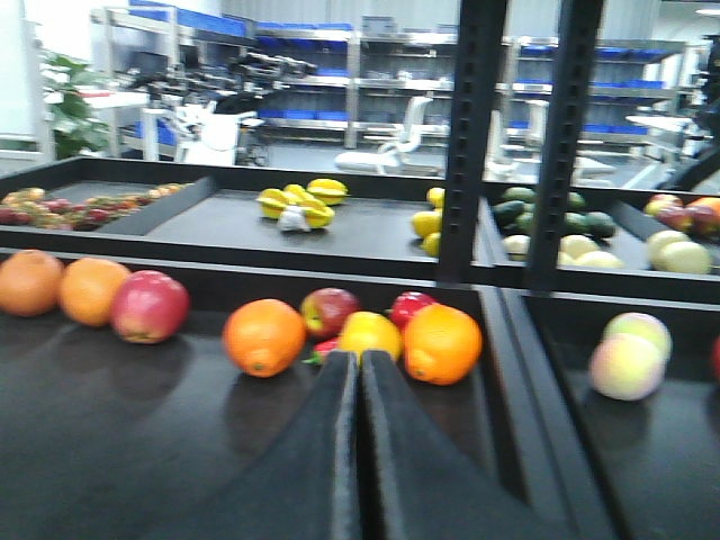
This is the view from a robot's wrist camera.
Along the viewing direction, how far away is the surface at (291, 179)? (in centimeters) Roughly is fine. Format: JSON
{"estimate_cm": 158}
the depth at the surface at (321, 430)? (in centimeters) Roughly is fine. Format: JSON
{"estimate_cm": 8}
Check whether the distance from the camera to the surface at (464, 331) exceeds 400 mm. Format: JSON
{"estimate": true}
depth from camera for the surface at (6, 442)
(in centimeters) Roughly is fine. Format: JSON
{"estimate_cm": 54}
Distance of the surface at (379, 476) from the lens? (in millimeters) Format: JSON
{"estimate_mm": 78}
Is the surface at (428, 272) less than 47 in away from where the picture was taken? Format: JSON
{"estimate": true}
